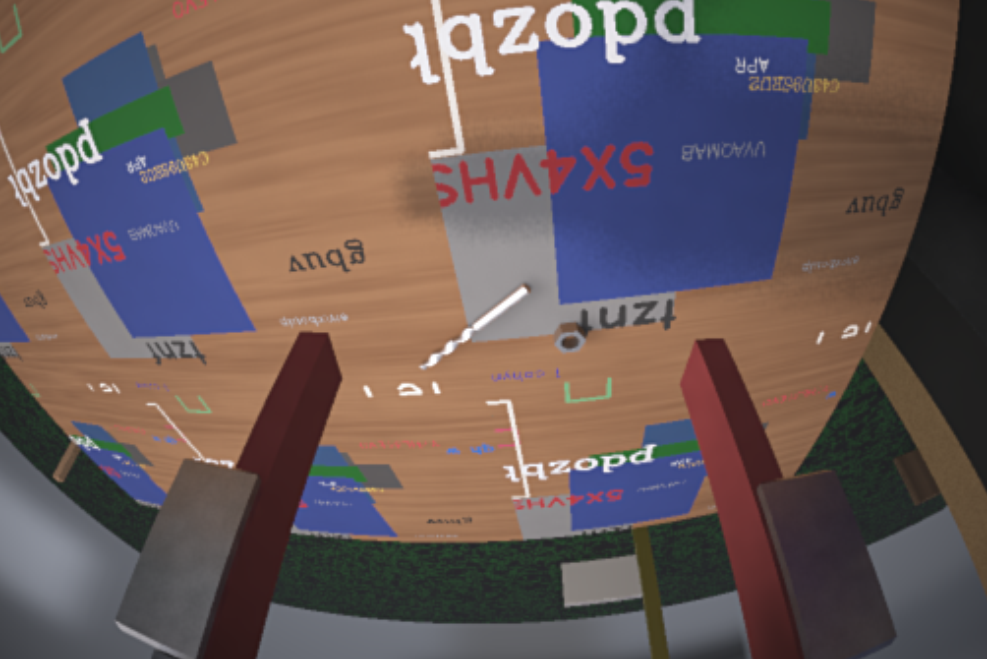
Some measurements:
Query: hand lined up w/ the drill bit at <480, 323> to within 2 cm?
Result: No.
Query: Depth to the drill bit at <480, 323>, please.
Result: Around 20.6 cm.
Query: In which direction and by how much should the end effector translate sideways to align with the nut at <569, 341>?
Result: Maybe 2.7 cm to the right.
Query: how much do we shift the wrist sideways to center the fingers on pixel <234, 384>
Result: 16.7 cm to the left, roughly.
